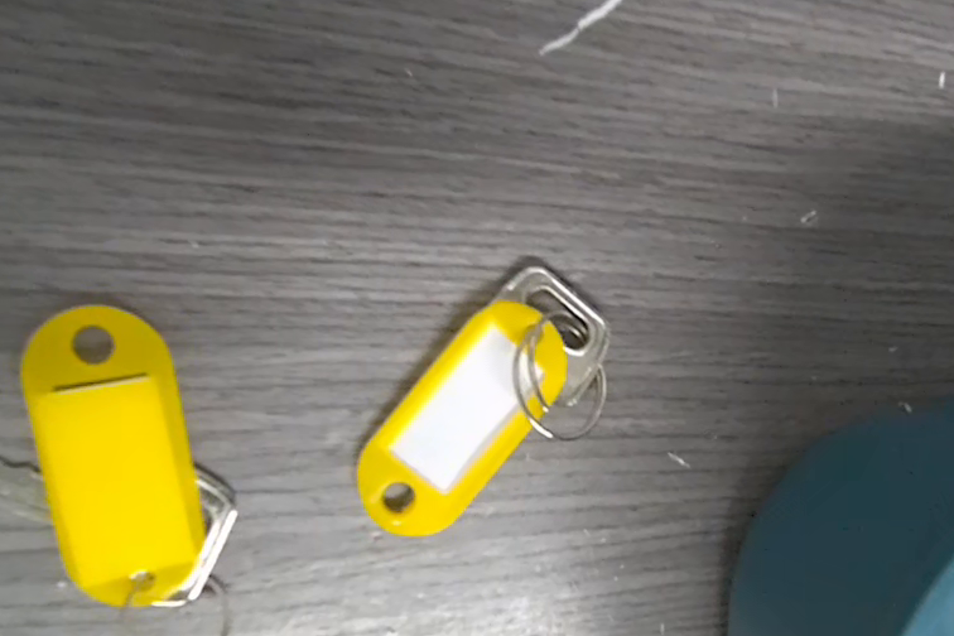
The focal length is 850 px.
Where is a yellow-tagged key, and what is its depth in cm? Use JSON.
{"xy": [99, 380], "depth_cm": 13.9}
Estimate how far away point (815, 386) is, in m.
0.19
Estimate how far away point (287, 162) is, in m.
0.14
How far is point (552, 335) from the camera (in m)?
0.16
